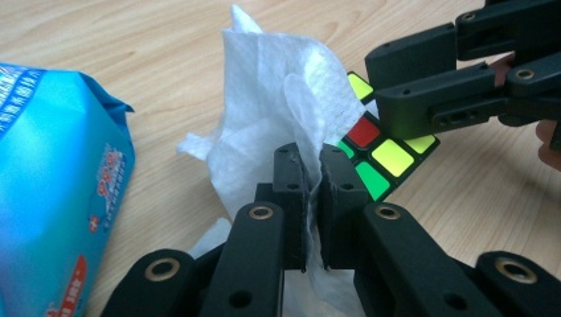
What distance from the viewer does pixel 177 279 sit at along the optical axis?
0.145ft

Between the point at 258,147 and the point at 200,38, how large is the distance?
7.00 inches

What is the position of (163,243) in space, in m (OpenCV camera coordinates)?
(-0.059, 0.043, 0.144)

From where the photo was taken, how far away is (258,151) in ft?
0.292

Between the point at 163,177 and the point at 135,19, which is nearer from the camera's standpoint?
the point at 163,177

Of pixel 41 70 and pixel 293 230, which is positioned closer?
pixel 293 230

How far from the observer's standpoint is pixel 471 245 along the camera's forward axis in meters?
0.166

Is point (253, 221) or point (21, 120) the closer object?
point (253, 221)

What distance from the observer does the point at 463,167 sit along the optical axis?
19.6 cm

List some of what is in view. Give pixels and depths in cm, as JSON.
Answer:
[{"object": "blue packet", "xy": [53, 173], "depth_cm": 9.5}, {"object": "white wipe", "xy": [265, 107], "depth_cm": 8.9}, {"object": "cube", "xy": [387, 159], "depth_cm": 11.9}]

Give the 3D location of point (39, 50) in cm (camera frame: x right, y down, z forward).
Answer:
(-16.9, -7.6, 20.0)

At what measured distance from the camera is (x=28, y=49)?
199 mm

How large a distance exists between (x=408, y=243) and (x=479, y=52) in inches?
5.17

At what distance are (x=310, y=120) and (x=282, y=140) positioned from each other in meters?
0.013

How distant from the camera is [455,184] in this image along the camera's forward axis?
18.7 cm

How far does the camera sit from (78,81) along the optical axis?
10.9cm

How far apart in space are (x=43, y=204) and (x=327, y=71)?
0.099 m

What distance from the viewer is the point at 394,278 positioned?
44mm
